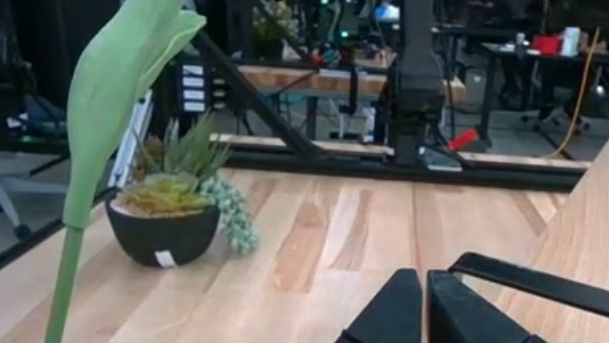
Prompt: Estimate the true distance between the spot at pixel (48, 152) and the spot at pixel (507, 74). Tell me briefly.
Response: Around 3.94 m, point to point.

Prompt: the depth at the spot at pixel (507, 74)? Tell me briefly.
Response: Roughly 4.12 m from the viewpoint.

Prompt: Does the spot at pixel (424, 43) appear closer to the camera than the spot at pixel (82, 5) in this picture? Return a boolean.
Response: true

Prompt: What depth would a depth sensor at the camera report for the spot at pixel (227, 77)? Tell me briefly.
Response: Approximately 0.76 m.

Prompt: Depth of the spot at pixel (45, 48) from the viewer? Tell me briefly.
Response: Roughly 3.55 m from the viewpoint.

Prompt: Next: the spot at pixel (48, 152) or the spot at pixel (51, 13), which is closer to the camera? Tell me briefly.
Response: Should be the spot at pixel (48, 152).

Prompt: Please determine how far apart the spot at pixel (82, 5) and the spot at pixel (45, 48) are. Tell me briefly.
Response: Approximately 0.36 m.

Prompt: How far is the spot at pixel (424, 43) located from the spot at pixel (227, 77)? Tell me briefly.
Response: Best guess: 0.28 m.

